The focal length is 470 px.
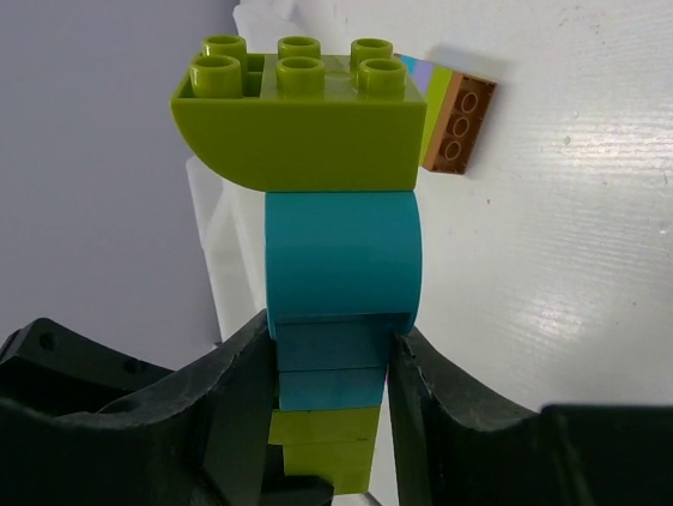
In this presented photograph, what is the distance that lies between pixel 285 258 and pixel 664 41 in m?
0.22

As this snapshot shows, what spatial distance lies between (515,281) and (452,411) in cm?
23.7

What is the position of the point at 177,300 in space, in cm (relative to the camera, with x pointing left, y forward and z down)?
(25.6, 76.5, 7.7)

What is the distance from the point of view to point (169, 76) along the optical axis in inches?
27.63

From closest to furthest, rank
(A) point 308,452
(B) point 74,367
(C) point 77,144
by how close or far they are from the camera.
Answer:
(A) point 308,452, (B) point 74,367, (C) point 77,144

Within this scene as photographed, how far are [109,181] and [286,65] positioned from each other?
2.186ft

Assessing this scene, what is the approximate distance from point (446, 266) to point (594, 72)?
0.504 ft

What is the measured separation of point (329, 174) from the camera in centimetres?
10.6

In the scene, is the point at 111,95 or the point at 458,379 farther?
the point at 111,95

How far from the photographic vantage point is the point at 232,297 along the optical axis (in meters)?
0.56

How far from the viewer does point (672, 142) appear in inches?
8.37

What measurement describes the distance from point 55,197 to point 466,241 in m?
0.58

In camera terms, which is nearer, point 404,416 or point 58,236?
point 404,416

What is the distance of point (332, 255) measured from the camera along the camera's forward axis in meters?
0.10

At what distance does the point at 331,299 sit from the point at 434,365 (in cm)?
2.8

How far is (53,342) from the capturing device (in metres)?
0.18

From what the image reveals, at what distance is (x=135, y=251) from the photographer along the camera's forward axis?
2.360 ft

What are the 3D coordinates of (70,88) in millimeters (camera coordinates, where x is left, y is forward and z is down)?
(357, 640, -221)

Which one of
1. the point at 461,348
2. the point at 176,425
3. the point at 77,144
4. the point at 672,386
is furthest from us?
the point at 77,144

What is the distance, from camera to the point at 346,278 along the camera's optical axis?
0.11m

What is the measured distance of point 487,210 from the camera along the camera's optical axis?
30.6 centimetres

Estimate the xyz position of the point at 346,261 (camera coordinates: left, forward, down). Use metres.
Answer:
(-0.002, 0.106, 0.002)

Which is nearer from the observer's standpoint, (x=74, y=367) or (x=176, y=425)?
(x=176, y=425)
